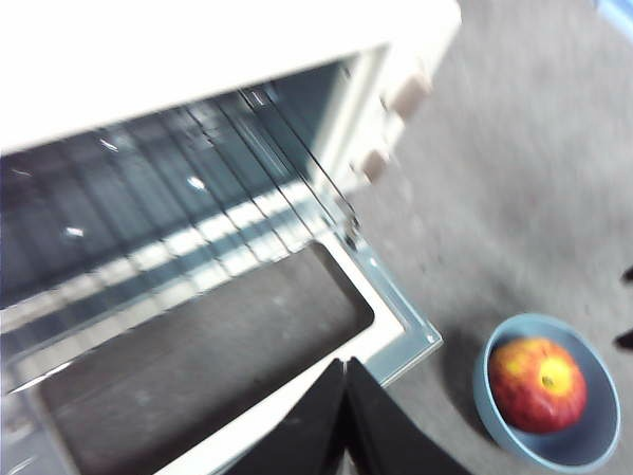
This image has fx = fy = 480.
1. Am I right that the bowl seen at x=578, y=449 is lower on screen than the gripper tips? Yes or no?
Yes.
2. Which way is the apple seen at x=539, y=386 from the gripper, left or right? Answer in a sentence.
Measured against the claw, the apple seen at x=539, y=386 lies right.
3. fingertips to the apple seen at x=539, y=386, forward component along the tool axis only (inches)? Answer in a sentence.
To be level with the apple seen at x=539, y=386, the gripper must still advance 8.4 inches.
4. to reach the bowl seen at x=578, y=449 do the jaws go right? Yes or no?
yes
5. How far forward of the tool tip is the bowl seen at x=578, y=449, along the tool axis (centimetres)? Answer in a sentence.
Along the tool axis, the bowl seen at x=578, y=449 sits beyond the tool tip by 20.3 centimetres.
